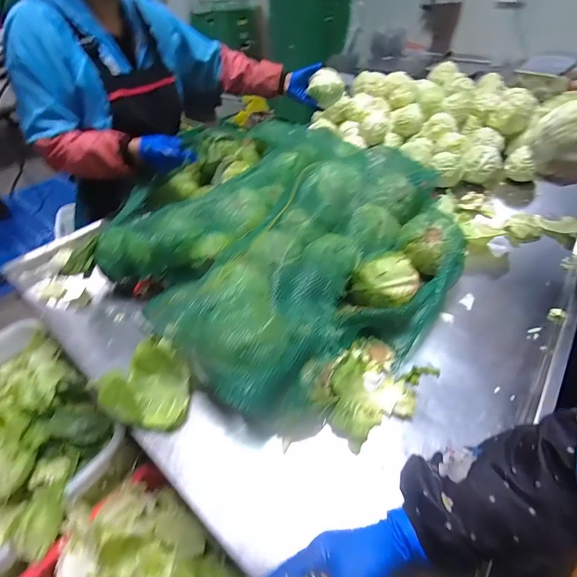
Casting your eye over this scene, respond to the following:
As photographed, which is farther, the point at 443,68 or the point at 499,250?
the point at 443,68

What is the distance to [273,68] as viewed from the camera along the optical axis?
1063mm

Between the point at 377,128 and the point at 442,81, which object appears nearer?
the point at 377,128

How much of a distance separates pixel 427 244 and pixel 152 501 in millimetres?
810

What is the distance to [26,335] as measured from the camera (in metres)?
1.08

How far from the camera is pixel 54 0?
72.7 cm

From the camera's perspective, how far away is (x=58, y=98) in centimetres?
75.8

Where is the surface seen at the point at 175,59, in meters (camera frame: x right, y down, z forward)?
(-0.361, -0.732, 0.998)

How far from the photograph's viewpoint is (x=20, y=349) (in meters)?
1.06

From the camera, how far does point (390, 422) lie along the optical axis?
0.54 m

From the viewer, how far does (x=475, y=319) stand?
67.8cm

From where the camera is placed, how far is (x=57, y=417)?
81.9 cm

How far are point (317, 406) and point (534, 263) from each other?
68.9cm

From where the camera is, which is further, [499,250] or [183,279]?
[499,250]

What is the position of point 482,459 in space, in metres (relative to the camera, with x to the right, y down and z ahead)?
(0.191, 0.168, 0.306)

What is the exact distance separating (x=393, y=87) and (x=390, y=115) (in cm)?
13.3

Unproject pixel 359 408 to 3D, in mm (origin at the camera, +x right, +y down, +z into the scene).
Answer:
(120, 203, 531)

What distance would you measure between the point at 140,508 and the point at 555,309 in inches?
38.52

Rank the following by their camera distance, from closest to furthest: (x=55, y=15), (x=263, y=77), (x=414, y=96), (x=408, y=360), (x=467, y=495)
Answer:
(x=467, y=495)
(x=408, y=360)
(x=55, y=15)
(x=263, y=77)
(x=414, y=96)

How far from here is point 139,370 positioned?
59.3 cm

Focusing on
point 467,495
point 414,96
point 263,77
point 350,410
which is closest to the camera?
point 467,495

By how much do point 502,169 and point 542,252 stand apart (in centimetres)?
41.7

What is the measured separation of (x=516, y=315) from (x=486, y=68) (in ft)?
6.95
